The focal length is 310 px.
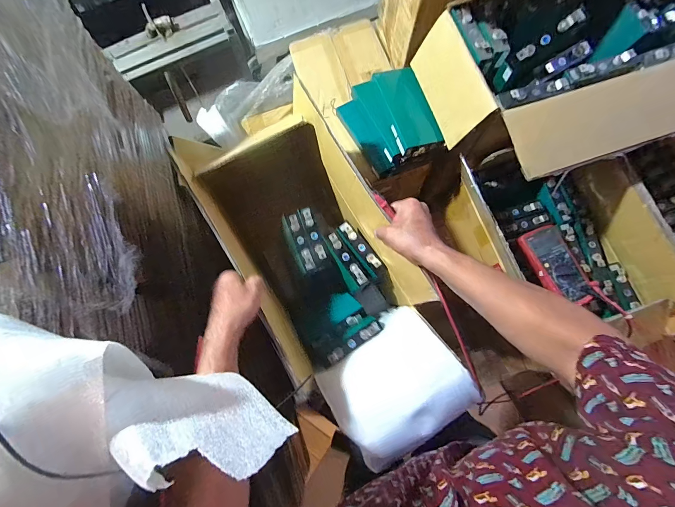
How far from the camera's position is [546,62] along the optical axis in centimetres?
56.8

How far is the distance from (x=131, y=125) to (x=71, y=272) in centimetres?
46.3

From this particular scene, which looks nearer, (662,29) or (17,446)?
(17,446)

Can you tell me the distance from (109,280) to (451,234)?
817 mm

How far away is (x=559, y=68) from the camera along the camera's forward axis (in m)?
0.596

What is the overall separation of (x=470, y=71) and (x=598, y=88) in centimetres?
32.3

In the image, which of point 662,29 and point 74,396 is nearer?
point 74,396

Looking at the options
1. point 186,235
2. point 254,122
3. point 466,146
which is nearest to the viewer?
point 466,146

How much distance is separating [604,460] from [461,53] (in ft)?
2.121

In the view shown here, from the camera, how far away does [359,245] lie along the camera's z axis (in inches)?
25.45

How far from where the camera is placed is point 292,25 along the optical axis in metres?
1.005

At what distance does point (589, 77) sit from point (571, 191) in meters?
0.264

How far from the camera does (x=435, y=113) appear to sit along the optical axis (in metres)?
0.664

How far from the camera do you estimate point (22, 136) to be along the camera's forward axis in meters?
0.385

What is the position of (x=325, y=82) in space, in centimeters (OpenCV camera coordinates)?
(-3.3, -46.5, 85.0)

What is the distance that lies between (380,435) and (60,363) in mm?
498

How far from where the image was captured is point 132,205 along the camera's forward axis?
59.3cm

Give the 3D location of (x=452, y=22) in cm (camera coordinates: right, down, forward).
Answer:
(22.2, -44.6, 60.3)

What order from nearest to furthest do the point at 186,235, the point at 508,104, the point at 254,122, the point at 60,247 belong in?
1. the point at 60,247
2. the point at 508,104
3. the point at 186,235
4. the point at 254,122

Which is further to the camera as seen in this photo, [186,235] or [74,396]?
[186,235]

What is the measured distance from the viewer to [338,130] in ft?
2.702

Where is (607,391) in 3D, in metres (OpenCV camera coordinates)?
(0.245, 0.125, 0.283)

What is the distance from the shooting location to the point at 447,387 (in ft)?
1.784
